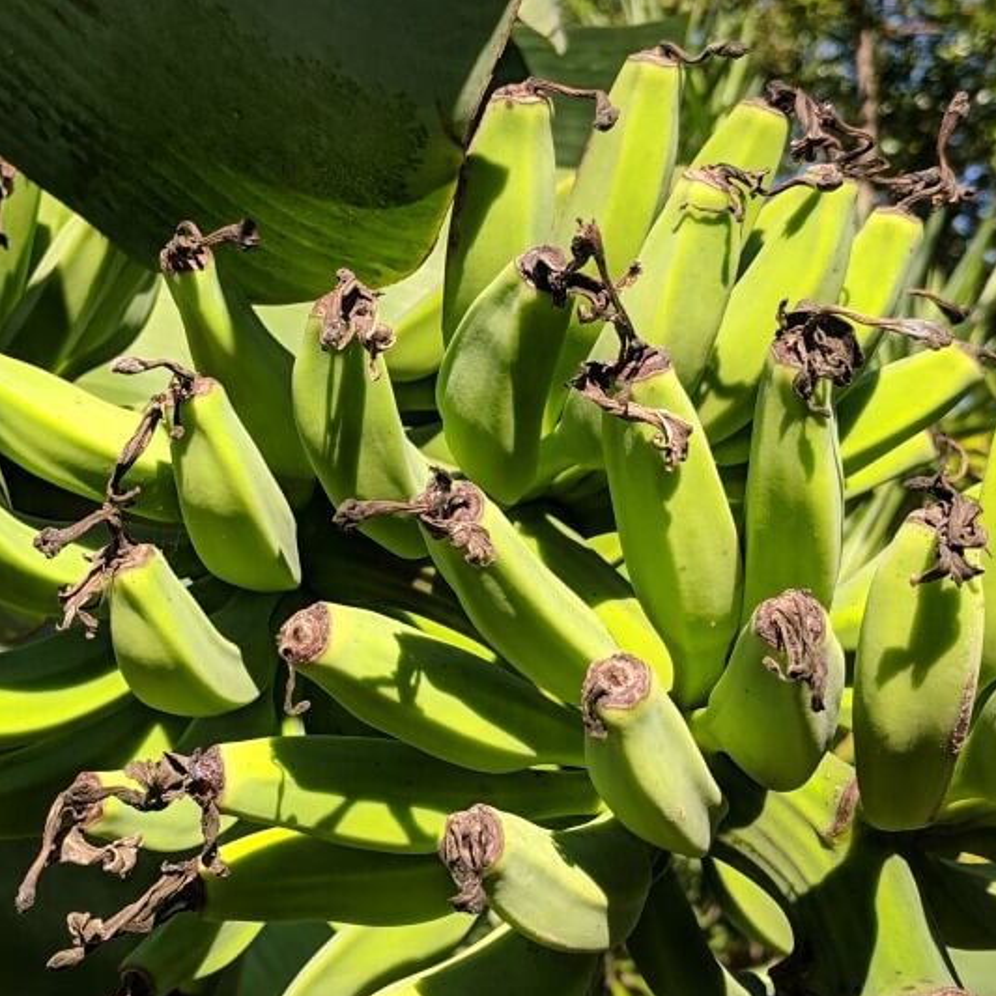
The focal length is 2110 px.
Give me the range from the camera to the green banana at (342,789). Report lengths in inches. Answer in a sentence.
The green banana at (342,789) sits 23.7 inches from the camera.
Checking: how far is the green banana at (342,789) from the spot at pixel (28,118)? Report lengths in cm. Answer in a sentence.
The direct distance between the green banana at (342,789) and the spot at pixel (28,118) works out to 22.5 centimetres.
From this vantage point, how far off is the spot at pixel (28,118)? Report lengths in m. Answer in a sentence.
The spot at pixel (28,118) lies at roughly 0.639 metres from the camera.
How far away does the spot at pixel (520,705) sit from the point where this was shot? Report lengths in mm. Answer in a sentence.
Looking through the camera, the spot at pixel (520,705) is about 608 millimetres away.
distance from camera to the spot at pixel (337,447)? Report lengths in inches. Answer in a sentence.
The spot at pixel (337,447) has a depth from the camera of 23.9 inches.
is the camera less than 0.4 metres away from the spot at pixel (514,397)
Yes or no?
no
